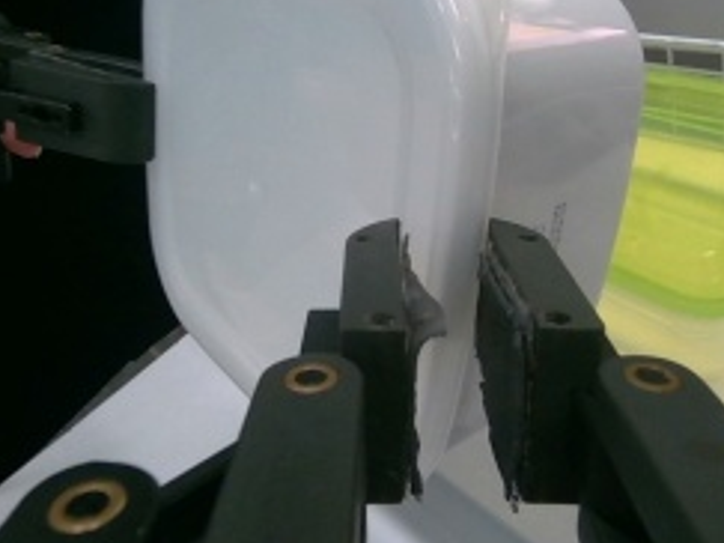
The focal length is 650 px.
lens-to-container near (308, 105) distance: 137 mm
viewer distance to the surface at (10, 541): 52 mm
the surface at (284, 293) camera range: 170 mm
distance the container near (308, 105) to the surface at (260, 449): 92 mm
